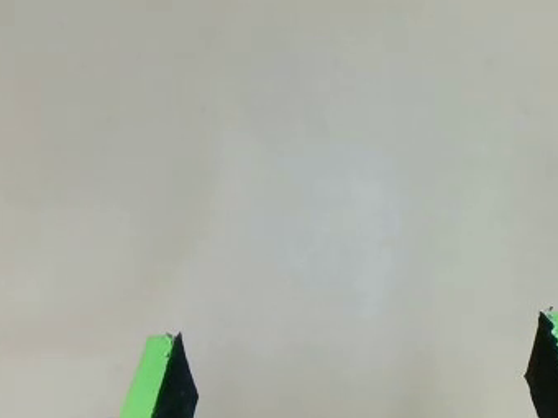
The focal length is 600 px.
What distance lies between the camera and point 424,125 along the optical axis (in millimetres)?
358

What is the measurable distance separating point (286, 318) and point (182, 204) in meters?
0.091

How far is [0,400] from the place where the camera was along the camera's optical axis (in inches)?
12.79

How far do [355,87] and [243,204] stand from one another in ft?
0.332

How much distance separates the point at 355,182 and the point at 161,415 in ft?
0.828

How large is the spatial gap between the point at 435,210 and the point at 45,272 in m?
0.239

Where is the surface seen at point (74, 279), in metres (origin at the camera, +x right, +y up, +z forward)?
(-0.123, -0.042, 0.342)

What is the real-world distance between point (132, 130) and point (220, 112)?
2.24 inches

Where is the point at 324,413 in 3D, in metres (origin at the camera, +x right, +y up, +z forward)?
(0.024, -0.115, 0.321)

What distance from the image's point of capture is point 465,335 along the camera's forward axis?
32.8 cm

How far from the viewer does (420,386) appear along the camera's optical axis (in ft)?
1.057

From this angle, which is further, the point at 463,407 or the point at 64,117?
the point at 64,117

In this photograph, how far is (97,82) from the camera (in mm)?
371

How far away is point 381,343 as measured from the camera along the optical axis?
32.9 cm

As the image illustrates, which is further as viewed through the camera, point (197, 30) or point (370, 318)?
point (197, 30)

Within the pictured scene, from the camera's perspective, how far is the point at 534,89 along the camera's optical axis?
0.363 metres

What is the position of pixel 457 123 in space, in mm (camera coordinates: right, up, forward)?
(111, 53, 358)

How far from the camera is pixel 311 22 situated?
37.7 centimetres

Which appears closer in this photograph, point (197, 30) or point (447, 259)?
point (447, 259)

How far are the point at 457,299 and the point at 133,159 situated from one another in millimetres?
211

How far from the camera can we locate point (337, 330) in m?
0.331
